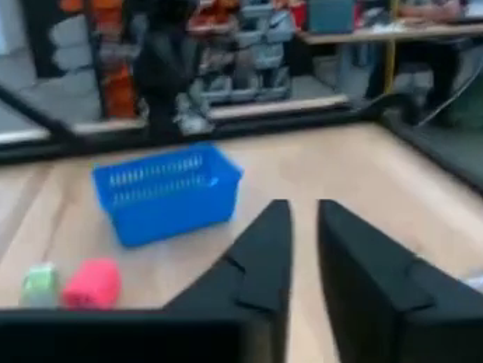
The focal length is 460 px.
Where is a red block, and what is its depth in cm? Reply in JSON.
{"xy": [90, 292], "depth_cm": 36.7}
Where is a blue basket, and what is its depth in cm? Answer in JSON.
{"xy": [164, 205], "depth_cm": 47.3}
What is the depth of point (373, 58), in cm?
275.8
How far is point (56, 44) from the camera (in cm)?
258.0
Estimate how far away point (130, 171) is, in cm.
55.2
